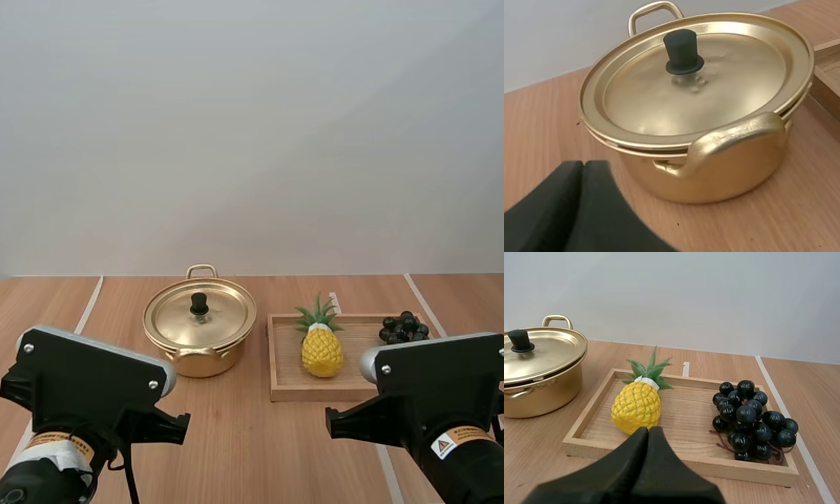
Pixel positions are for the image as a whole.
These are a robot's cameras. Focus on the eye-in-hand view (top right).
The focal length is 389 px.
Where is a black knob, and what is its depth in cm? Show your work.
Position in the image: (682, 51)
Edge pixels: (680, 29), (685, 74)
Apparent span = sqrt((685 - 680)^2 + (74 - 29)^2) = 45 px
Physical span: about 3.2 cm
Depth = focal length * physical span / apparent span = 389 * 3.2 / 45 = 27.7 cm
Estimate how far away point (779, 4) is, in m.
0.495
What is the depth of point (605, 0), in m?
0.459
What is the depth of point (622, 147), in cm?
23.9
